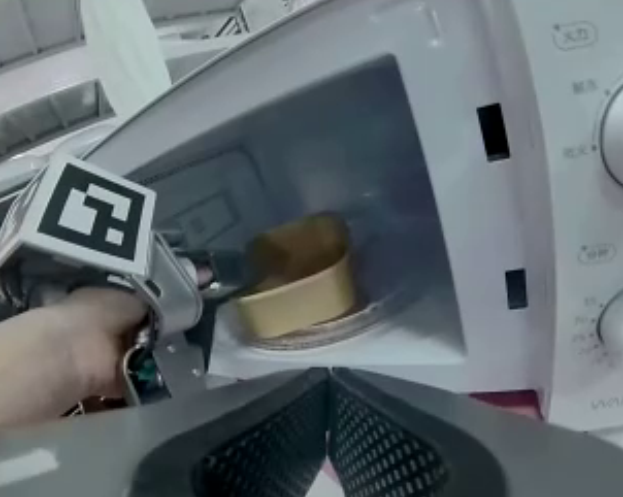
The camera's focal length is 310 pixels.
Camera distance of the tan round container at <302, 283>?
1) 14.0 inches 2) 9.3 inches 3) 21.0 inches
2) 9.3 inches
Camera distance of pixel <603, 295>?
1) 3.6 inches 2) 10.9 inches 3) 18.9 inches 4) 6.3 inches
1) 3.6 inches
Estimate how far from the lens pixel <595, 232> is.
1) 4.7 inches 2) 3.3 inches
2) 3.3 inches
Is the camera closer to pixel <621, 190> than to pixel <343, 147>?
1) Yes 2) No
1) Yes
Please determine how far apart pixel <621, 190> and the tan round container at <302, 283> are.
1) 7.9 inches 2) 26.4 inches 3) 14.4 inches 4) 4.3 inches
1) 7.9 inches
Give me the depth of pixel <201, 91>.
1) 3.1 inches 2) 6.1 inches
2) 6.1 inches
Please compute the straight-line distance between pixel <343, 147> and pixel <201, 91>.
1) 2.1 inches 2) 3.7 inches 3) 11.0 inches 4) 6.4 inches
3) 11.0 inches
